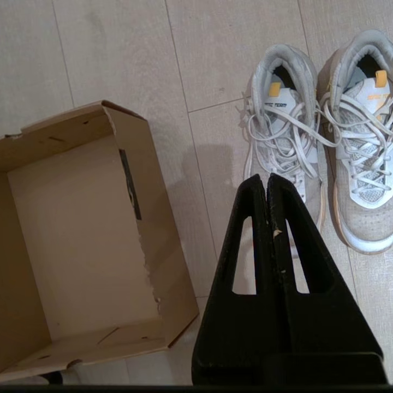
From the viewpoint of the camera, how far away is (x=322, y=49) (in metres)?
0.49

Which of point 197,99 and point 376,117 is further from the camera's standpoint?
point 197,99

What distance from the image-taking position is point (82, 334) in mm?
653

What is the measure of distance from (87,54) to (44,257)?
0.38 meters

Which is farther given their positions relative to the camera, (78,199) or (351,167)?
(78,199)

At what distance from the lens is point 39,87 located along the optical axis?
67.2 centimetres

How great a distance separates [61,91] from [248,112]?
13.65 inches

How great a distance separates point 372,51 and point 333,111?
0.08 m

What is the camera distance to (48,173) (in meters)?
0.67

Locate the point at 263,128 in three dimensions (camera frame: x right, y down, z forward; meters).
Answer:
(0.091, -0.091, 0.468)

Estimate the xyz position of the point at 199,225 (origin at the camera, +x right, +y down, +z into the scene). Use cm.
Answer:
(0.6, 4.7, 57.2)

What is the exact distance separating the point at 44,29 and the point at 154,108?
10.47 inches

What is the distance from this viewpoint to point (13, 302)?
639mm

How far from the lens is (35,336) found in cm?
65.7

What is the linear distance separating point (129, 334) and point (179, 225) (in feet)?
0.62

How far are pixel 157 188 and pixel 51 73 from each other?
31.2 centimetres

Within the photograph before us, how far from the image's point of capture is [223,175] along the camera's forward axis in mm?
552

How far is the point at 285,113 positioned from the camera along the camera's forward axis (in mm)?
440

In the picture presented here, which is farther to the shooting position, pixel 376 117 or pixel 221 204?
pixel 221 204

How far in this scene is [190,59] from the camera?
57.4 centimetres

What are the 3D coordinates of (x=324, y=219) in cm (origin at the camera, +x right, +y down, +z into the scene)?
(18.4, 3.4, 48.9)
